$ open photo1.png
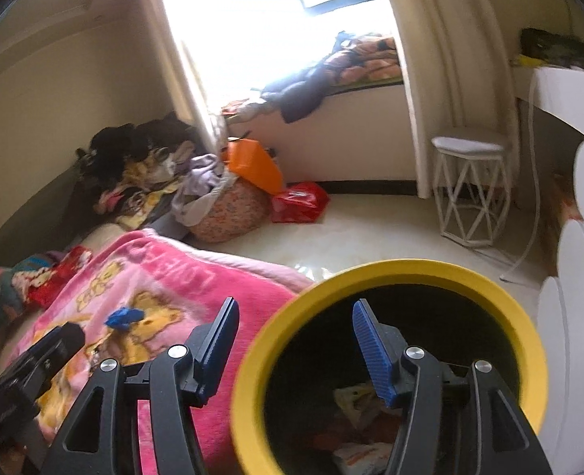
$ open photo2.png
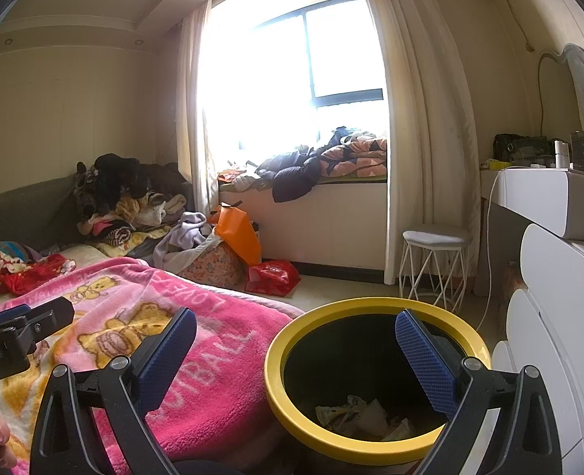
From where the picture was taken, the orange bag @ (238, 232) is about 162.2 centimeters away.
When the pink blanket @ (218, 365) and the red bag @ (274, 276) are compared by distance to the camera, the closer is the pink blanket.
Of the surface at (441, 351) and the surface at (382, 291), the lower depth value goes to the surface at (441, 351).
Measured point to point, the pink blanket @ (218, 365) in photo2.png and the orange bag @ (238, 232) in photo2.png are 137.8 centimeters apart.
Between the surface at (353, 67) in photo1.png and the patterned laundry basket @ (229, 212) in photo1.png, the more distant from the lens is the patterned laundry basket @ (229, 212) in photo1.png.
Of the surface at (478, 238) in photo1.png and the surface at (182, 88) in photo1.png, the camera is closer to the surface at (478, 238) in photo1.png.
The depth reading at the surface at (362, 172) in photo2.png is 139.1 centimeters.
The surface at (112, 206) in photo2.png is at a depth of 144.8 centimeters.
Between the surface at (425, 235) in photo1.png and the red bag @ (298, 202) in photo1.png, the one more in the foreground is the surface at (425, 235) in photo1.png.
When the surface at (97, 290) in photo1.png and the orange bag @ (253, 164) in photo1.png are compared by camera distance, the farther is the orange bag @ (253, 164) in photo1.png.
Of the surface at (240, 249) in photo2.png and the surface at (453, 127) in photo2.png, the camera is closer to the surface at (453, 127) in photo2.png.
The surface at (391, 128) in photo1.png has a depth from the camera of 114.2 centimeters.
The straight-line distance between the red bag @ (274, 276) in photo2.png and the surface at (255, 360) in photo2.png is 127.6 centimeters.
